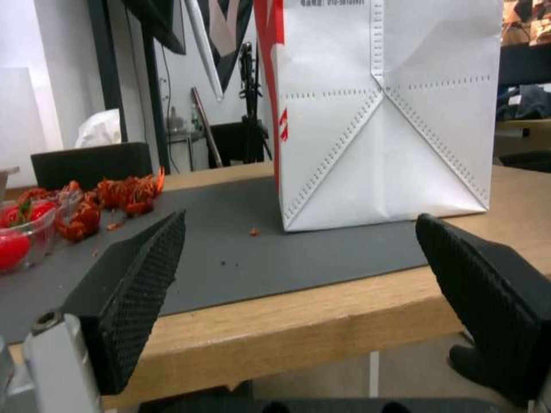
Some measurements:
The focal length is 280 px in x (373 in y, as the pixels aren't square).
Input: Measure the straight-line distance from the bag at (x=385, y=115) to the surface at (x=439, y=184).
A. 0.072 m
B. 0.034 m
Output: A
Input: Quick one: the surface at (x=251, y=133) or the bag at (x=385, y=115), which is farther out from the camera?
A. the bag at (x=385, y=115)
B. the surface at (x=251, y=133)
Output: B
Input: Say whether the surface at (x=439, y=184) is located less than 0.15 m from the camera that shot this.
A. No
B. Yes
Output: A
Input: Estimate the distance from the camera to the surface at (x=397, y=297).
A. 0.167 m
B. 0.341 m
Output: A
